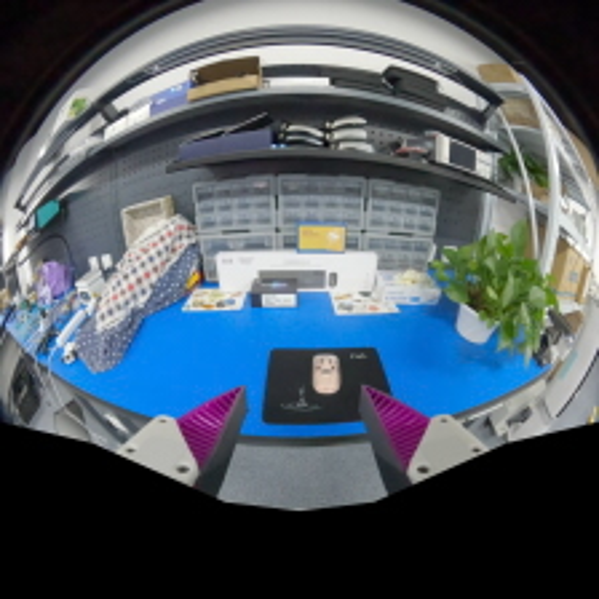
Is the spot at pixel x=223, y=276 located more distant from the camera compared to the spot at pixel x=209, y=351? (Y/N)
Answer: Y.
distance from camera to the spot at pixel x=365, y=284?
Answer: It's about 79.0 centimeters away.
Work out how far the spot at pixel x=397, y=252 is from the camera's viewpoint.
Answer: Maybe 80.0 centimeters.
